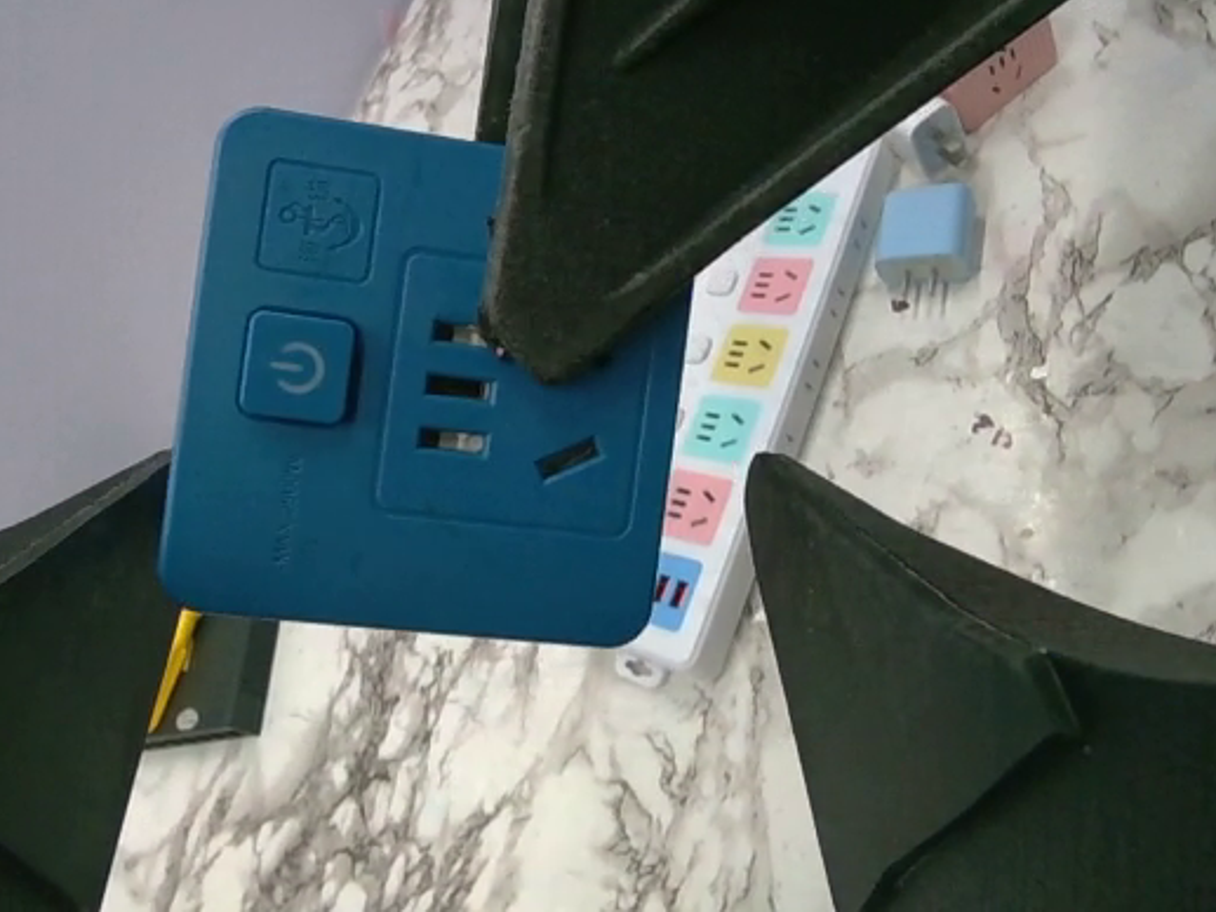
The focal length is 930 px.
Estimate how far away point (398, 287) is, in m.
0.11
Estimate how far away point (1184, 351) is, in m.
0.38
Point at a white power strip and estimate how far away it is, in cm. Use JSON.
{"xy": [774, 299], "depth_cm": 47.5}
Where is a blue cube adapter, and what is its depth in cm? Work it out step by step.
Pixel: (377, 475)
Edge pixels: (399, 628), (464, 141)
Size in pixels = √((464 - 399)² + (628 - 141)²) = 491 px
True size ≈ 5.9 cm
Distance = focal length · true size / size in pixels = 930 · 5.9 / 491 = 11.2 cm
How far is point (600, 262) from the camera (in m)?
0.11
